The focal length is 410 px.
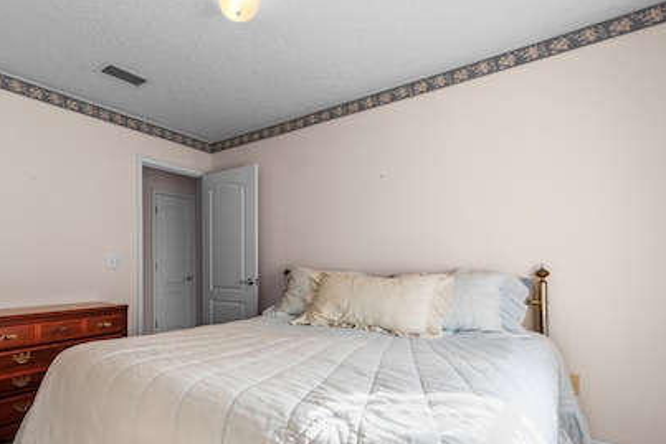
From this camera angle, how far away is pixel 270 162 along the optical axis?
12.9ft

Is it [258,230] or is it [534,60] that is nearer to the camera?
[534,60]

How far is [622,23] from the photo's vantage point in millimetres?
2718

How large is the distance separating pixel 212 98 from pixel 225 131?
765 millimetres

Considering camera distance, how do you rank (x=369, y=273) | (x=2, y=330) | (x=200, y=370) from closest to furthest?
(x=200, y=370)
(x=2, y=330)
(x=369, y=273)

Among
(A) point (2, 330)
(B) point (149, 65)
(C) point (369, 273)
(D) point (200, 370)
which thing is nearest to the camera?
(D) point (200, 370)

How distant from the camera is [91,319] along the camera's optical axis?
2.62m

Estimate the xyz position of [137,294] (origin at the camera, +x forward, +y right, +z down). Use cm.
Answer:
(345, -180, 67)

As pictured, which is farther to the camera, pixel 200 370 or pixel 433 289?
pixel 433 289

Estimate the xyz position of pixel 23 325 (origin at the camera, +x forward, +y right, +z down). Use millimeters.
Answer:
(2209, -1931, 644)

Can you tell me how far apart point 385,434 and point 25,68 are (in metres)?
3.17

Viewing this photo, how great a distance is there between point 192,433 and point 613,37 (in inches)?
118

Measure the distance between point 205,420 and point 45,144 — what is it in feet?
9.19

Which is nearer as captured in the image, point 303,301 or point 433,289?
point 433,289

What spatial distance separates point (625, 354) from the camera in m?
2.52

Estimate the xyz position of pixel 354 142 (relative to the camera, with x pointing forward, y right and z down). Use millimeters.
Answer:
(3509, 131, -620)

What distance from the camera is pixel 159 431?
1.14 meters

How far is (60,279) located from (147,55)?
5.89 ft

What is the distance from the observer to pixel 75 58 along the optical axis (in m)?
2.54

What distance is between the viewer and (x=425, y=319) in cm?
240

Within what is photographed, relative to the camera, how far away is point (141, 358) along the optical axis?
58.3 inches

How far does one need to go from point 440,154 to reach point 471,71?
1.81 ft

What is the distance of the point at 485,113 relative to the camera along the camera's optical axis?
3.04 m
